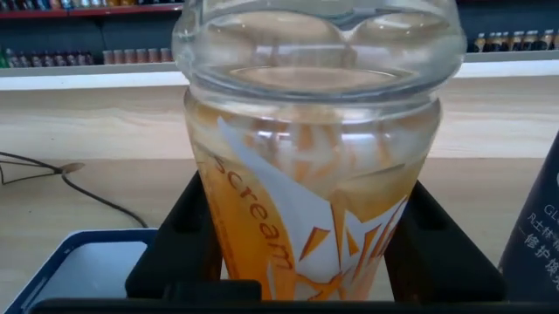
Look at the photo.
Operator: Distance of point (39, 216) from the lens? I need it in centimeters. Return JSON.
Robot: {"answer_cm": 35.7}
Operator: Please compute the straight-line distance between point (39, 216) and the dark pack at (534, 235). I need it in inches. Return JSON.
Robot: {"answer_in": 18.9}
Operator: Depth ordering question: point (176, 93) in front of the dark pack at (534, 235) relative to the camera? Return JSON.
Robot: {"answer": false}
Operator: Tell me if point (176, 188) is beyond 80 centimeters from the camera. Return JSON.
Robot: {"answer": false}
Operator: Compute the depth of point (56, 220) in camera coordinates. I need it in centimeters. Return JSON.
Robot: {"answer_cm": 34.9}
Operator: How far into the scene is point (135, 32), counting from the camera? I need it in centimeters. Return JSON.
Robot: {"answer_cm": 185.3}
